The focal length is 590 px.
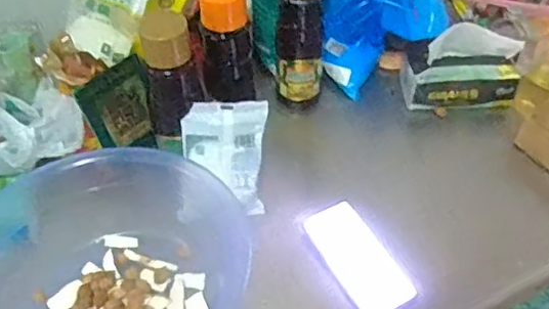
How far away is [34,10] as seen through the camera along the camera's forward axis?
105.2cm

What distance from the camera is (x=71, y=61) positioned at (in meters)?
0.80

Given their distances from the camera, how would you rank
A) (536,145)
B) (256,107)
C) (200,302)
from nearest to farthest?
(200,302) < (256,107) < (536,145)

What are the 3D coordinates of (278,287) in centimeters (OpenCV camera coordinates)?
(0.5, 16.3, 73.9)

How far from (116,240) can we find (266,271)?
7.30 inches

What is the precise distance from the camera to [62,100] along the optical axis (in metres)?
0.75

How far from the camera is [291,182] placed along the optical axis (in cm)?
97.3

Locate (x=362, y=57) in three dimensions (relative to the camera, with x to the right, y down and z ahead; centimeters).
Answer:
(13.7, -15.1, 91.6)

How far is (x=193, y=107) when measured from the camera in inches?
28.55

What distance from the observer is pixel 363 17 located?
2.970ft

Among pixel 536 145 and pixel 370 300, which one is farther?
pixel 536 145

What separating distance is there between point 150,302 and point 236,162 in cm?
20.0

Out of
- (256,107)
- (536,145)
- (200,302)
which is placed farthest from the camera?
(536,145)

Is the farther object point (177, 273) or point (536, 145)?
point (536, 145)

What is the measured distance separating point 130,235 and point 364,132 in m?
0.43

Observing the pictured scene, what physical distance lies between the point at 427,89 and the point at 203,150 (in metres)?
0.36

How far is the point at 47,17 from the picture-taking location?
3.460 ft

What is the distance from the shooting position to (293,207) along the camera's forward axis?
979 mm

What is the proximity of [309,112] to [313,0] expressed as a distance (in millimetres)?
222

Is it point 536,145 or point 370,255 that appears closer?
point 370,255

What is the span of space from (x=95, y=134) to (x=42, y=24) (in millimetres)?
385

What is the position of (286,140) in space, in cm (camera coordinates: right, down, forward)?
(2.0, -2.3, 95.8)

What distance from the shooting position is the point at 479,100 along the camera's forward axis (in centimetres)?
89.1
